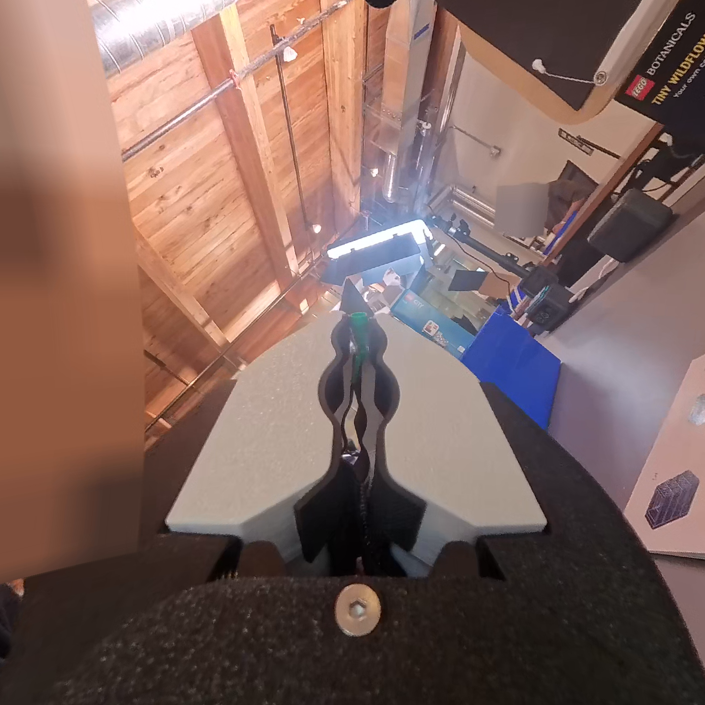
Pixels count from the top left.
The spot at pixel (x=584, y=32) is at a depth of 38 cm.
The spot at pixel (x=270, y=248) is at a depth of 467 cm.
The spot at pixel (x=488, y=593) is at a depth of 5 cm.
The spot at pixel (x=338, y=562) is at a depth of 13 cm.
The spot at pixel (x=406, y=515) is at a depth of 7 cm.
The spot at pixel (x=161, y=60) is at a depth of 251 cm.
